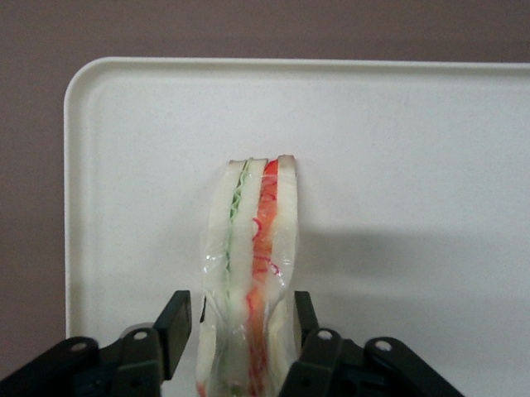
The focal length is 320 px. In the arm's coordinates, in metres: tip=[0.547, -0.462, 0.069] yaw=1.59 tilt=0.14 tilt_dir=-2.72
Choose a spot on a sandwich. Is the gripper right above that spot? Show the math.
Sandwich: pixel (248, 273)
Going straight down, the gripper lands at: (243, 305)
Error right in the image ≈ 0.002 m
Error up in the image ≈ 0.016 m
Image right, in the arm's axes = (cos(yaw), sin(yaw)) = (cos(1.59), sin(1.59)) = (-0.019, 1.000)
Image up, in the arm's axes = (-sin(yaw), cos(yaw)) = (-1.000, -0.019)
Move = error right · image right + error up · image up = 0.002 · (-0.019, 1.000) + 0.016 · (-1.000, -0.019) = (-0.016, 0.002) m
Goal = tip + move = (0.547, -0.462) + (-0.016, 0.002) = (0.531, -0.460) m
Distance to move = √((-0.016)² + 0.002²) = 0.016 m
Lined up (within 0.02 m)? 0.016 < 0.02, so yes
